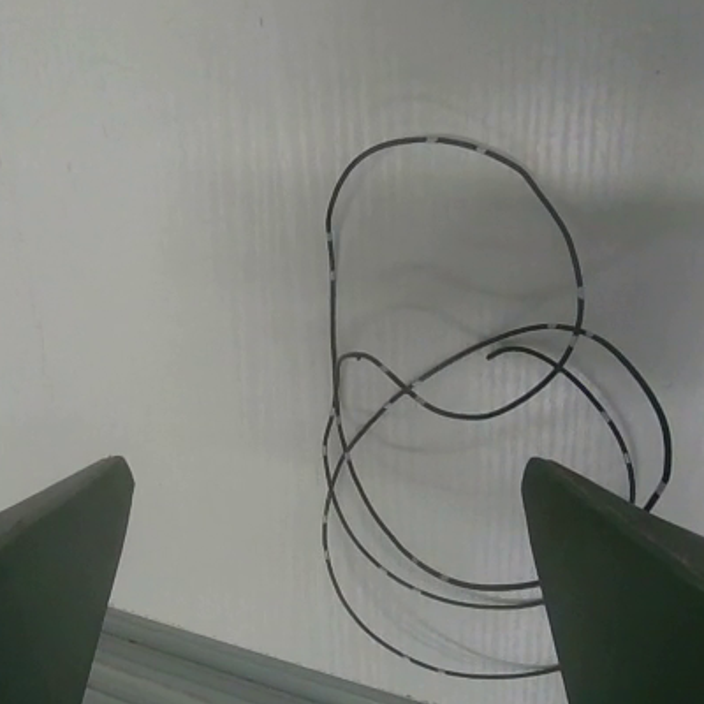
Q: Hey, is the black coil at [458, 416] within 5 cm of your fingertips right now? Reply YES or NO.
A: NO
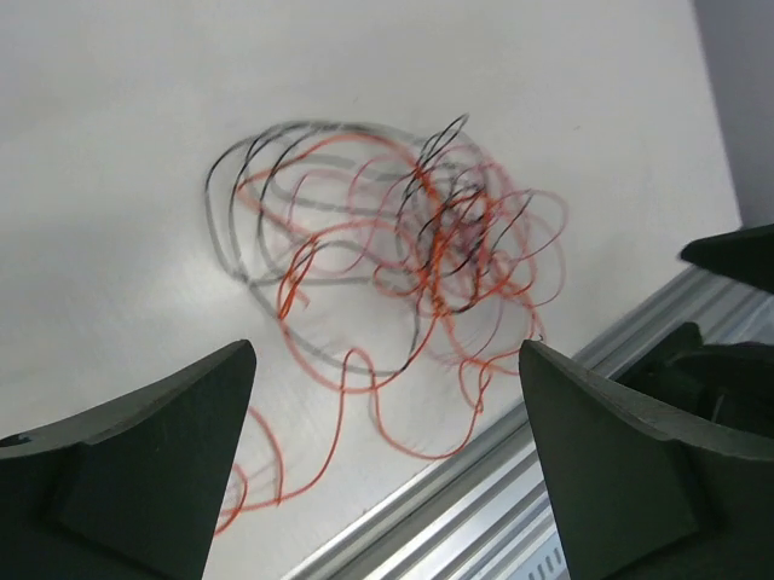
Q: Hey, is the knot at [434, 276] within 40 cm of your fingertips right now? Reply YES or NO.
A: YES
